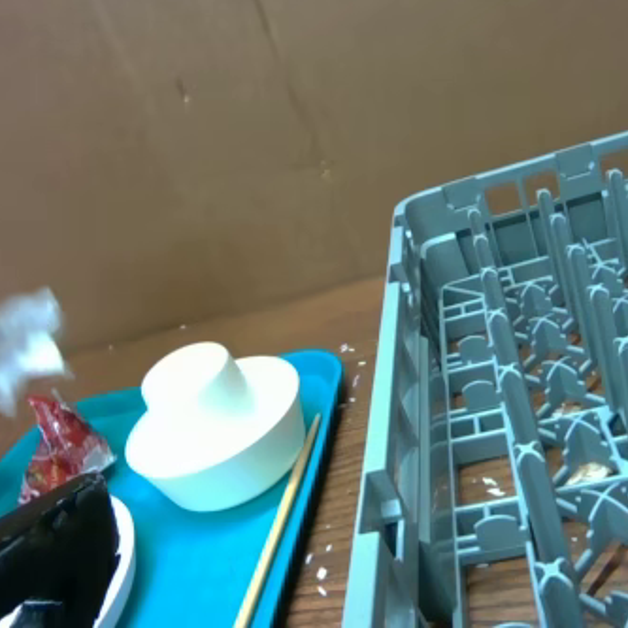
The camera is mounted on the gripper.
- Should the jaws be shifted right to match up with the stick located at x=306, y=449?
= no
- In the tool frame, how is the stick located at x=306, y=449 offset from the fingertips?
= left by 2.6 inches; down by 7.6 inches; forward by 9.8 inches
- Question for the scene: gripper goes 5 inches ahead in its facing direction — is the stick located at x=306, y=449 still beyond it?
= yes
